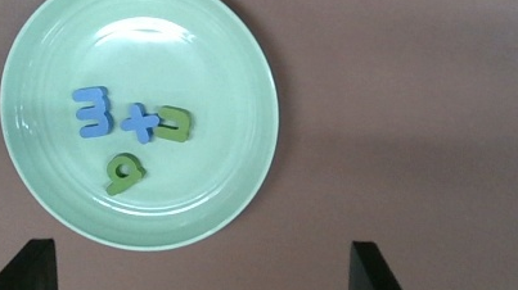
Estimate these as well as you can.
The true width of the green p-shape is 28 millimetres.
